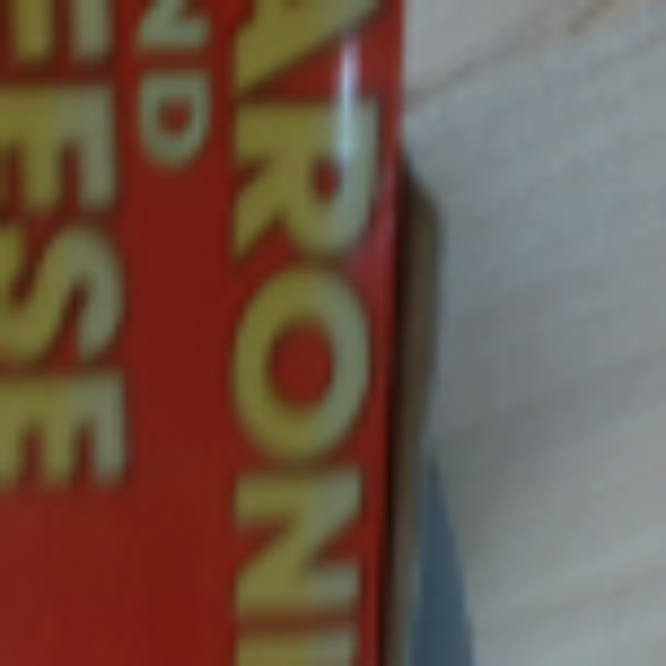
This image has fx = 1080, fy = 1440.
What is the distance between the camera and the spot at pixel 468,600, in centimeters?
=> approximately 28 cm
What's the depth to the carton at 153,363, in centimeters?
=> approximately 7 cm
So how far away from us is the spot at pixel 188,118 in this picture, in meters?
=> approximately 0.07 m
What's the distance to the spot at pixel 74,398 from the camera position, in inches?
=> approximately 3 in
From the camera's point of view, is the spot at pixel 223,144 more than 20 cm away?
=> no
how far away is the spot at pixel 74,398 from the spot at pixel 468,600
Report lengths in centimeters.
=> approximately 22 cm
